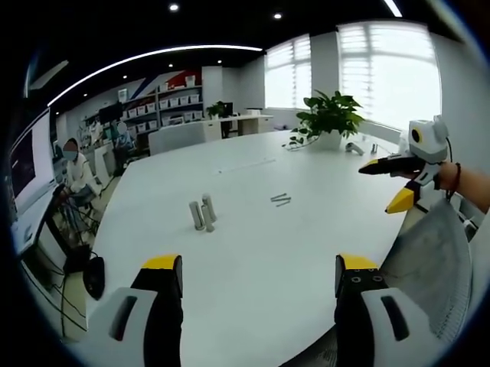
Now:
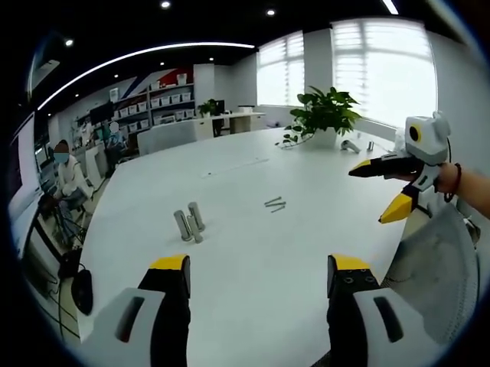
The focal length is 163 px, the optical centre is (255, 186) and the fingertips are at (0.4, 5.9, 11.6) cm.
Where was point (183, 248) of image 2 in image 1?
[195, 237]
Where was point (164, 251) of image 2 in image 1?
[178, 239]
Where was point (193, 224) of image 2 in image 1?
[206, 214]
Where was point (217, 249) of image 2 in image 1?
[226, 239]
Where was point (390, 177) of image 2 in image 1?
[395, 174]
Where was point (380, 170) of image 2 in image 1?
[387, 168]
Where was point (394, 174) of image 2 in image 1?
[400, 172]
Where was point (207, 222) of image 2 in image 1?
[218, 214]
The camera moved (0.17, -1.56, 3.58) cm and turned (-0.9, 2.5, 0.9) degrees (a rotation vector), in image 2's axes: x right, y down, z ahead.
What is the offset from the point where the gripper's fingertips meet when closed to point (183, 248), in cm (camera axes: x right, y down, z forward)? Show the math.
In image 1: (195, 237)
Lens distortion: too large to triangulate
Estimated depth ≈ 27.8 cm
Right of the camera ≈ -14.1 cm
Down from the camera ≈ 12.2 cm
From the fingertips = (right, down, depth) - fingertips = (-14.1, 12.2, 27.8) - (0.4, 5.9, 11.6) = (-14.5, 6.3, 16.2) cm
Would the fingertips close on that exact spot? no
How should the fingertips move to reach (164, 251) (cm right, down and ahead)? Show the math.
In image 1: (178, 239)
Lens distortion: too large to triangulate
Estimated depth ≈ 26.9 cm
Right of the camera ≈ -18.1 cm
Down from the camera ≈ 12.9 cm
From the fingertips = (right, down, depth) - fingertips = (-18.1, 12.9, 26.9) - (0.4, 5.9, 11.6) = (-18.5, 7.0, 15.3) cm
Would the fingertips close on that exact spot? no
